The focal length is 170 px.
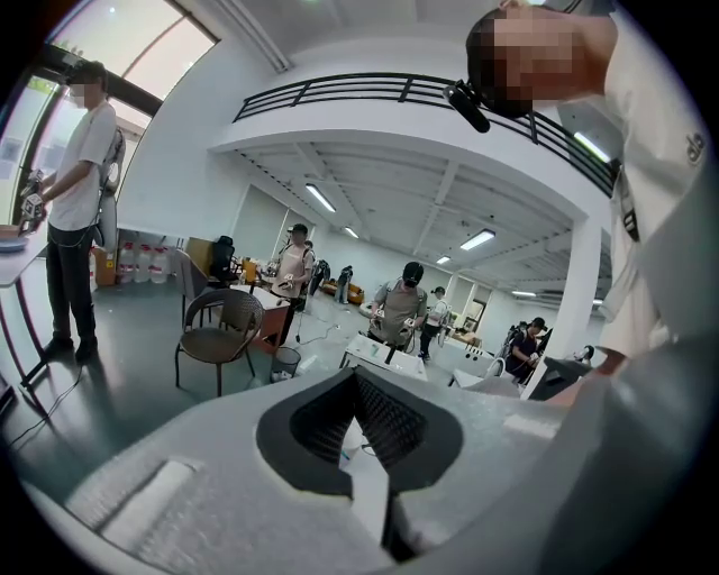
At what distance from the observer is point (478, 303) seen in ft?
13.06

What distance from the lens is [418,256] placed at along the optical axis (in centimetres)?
454.7

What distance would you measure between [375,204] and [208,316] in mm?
3548

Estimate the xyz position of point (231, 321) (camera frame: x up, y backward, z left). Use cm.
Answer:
(-27.1, -107.2, 90.6)

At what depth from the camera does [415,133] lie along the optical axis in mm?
1139

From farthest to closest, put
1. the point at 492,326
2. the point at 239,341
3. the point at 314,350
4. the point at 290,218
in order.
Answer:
the point at 290,218 > the point at 492,326 > the point at 314,350 > the point at 239,341

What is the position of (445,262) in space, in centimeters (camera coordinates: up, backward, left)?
(61.8, -429.3, -243.3)

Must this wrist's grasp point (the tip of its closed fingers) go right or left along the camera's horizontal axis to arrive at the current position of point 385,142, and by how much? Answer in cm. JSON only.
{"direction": "right", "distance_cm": 27.7}

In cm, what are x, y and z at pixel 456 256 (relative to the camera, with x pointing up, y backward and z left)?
(73.4, -399.9, -260.6)

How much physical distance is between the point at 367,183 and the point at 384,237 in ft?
8.38

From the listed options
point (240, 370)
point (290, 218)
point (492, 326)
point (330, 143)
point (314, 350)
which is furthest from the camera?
point (290, 218)

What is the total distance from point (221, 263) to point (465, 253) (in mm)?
5741

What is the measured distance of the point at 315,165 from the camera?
2282mm

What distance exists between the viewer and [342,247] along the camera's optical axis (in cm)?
521.3

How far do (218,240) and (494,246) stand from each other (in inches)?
226.92

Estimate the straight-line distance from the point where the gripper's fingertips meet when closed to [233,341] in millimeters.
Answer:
1293

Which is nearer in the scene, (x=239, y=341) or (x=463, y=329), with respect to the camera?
(x=239, y=341)

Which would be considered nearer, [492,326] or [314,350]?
[314,350]

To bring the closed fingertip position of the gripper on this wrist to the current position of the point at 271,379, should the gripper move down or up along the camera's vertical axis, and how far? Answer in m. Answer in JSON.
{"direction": "down", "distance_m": 0.735}

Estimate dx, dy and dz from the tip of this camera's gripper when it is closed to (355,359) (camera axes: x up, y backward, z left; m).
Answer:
(-0.554, -1.197, 0.011)

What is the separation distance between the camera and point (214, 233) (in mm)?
2875

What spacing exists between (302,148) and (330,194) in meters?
1.78

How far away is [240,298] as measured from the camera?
1.10 metres

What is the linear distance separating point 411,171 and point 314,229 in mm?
3802

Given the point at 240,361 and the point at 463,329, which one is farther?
the point at 463,329

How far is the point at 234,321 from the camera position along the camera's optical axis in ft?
3.52

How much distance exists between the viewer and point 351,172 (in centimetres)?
249.0
